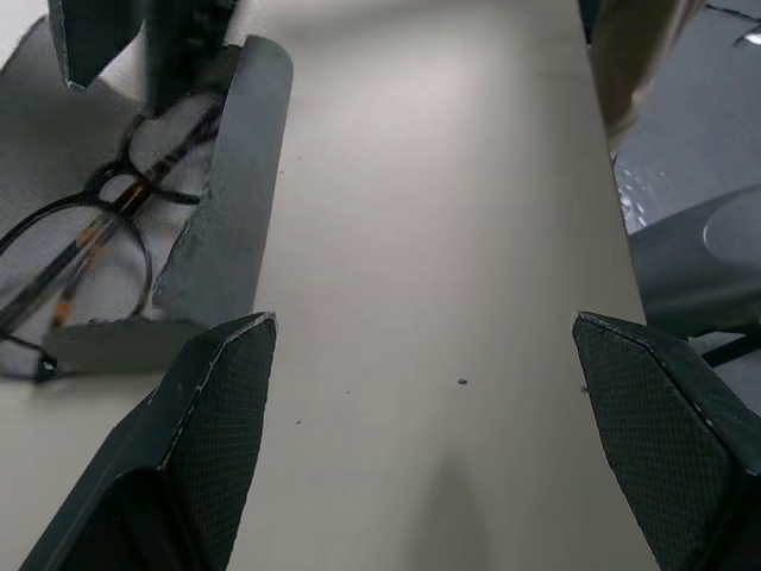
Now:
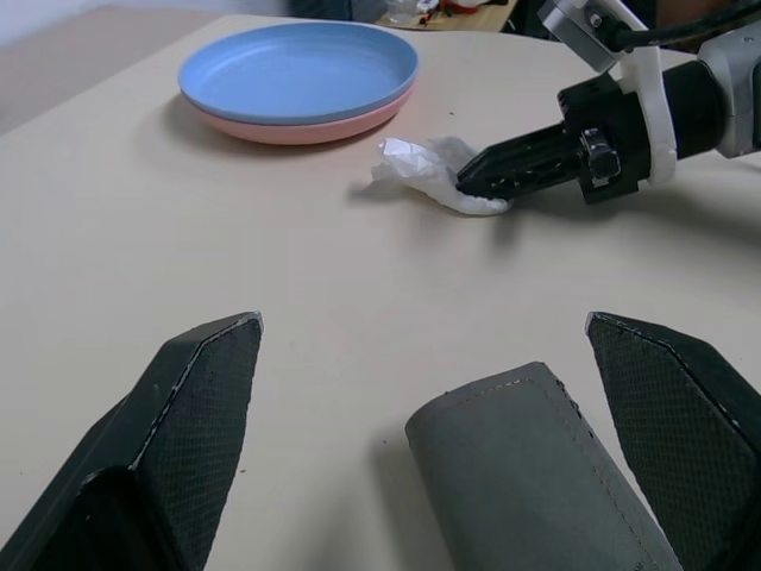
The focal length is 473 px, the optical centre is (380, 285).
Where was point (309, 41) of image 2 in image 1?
out of view
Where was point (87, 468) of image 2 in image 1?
on the gripper
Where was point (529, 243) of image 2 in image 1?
out of view
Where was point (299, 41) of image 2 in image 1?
out of view
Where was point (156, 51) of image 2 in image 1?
out of view
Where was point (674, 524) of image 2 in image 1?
on the gripper
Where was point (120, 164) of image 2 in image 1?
out of view
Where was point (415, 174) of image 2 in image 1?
out of view
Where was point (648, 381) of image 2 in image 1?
on the gripper
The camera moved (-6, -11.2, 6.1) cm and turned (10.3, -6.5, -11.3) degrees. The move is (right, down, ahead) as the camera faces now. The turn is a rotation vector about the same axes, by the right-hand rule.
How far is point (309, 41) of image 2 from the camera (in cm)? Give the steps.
In image 1: out of view, so can't triangulate
Estimated depth: about 46.2 cm
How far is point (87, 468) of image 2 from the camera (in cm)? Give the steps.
In image 1: it moves with the camera, so can't triangulate
Estimated depth: about 5.7 cm
